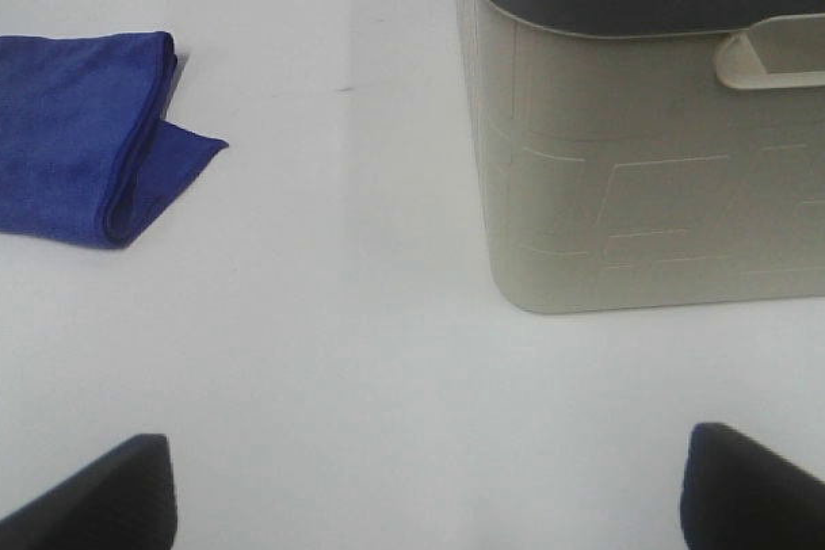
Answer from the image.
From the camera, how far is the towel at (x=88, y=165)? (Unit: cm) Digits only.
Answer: 43.8
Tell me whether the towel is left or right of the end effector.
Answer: left
